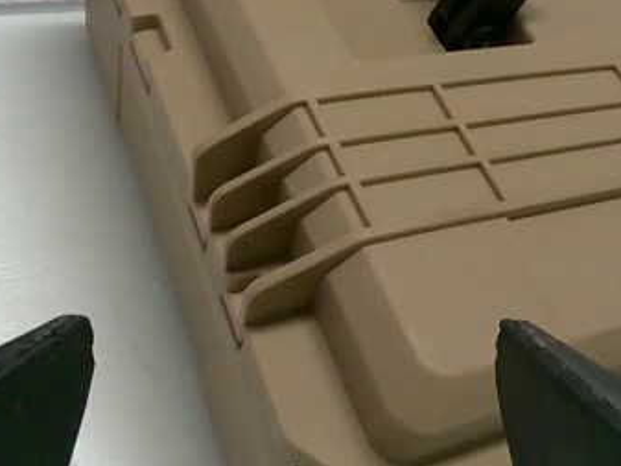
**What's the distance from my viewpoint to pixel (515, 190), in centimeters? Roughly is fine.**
About 23 cm from the camera.

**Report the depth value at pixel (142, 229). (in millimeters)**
Depth: 451 mm.

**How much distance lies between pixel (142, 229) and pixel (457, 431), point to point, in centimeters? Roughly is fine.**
Around 30 cm, point to point.

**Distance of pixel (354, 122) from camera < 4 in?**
No

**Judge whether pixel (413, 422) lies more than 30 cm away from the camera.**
No

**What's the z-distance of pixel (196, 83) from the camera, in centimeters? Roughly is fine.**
Roughly 27 cm from the viewpoint.

